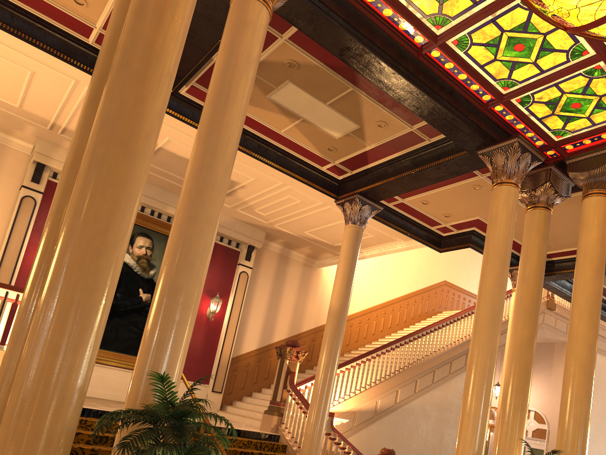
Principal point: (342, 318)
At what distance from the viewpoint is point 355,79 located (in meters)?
6.56

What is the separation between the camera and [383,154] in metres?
8.26

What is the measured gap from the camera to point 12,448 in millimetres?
2534

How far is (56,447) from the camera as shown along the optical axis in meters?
2.63

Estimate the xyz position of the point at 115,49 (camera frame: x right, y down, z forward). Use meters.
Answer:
(-1.66, -1.93, 3.68)

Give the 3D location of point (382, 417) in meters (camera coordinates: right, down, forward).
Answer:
(0.88, 2.17, 11.32)

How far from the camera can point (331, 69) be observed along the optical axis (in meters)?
6.44

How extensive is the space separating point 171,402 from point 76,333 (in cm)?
76

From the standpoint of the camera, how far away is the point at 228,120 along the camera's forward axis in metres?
4.19

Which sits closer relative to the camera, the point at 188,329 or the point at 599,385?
the point at 188,329

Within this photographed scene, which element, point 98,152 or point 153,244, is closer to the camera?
point 98,152

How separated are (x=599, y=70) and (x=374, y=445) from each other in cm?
806

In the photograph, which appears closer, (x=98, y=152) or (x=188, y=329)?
(x=98, y=152)

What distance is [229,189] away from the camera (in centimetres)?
1103

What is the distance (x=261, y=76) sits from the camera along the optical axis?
6.83 meters

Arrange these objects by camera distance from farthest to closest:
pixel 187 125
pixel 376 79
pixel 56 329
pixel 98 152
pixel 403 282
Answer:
pixel 403 282 > pixel 187 125 > pixel 376 79 > pixel 98 152 > pixel 56 329

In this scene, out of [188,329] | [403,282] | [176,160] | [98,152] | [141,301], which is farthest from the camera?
[403,282]

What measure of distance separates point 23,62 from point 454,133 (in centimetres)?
649

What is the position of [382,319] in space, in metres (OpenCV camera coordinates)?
(1.24, 0.01, 16.55)

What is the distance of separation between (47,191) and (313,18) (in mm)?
7812

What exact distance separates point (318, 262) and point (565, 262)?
6759 mm

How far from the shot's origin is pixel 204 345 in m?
12.5

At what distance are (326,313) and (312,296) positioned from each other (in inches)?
28.0
